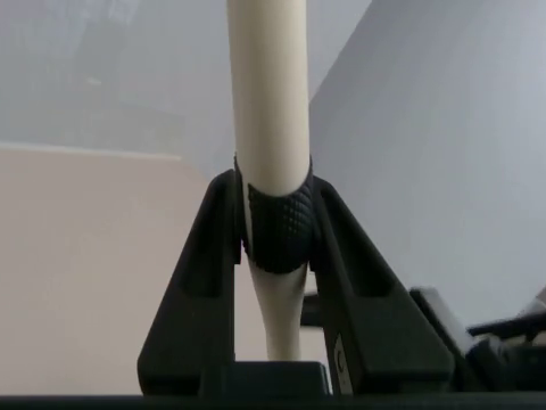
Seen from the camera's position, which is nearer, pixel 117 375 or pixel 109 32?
pixel 117 375

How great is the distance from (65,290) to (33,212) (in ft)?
0.500

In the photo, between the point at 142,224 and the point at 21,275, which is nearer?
the point at 21,275

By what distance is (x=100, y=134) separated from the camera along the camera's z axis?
73.2 cm

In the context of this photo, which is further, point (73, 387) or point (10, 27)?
point (10, 27)

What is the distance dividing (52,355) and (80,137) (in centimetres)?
49.2

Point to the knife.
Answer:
(270, 92)

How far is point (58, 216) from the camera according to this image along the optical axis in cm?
52.2

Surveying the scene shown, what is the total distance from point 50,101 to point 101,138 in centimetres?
12.1

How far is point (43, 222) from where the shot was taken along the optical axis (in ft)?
1.621

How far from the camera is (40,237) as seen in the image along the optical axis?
467mm

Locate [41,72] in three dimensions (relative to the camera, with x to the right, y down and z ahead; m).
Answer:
(-0.380, -0.218, 0.597)

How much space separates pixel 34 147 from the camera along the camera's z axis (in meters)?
0.649

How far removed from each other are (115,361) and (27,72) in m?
0.483

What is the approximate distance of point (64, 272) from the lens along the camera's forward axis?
439 mm

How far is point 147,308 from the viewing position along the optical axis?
0.470 m

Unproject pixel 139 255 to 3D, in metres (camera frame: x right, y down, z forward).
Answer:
(-0.202, 0.077, 0.555)

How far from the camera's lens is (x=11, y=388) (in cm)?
29.6
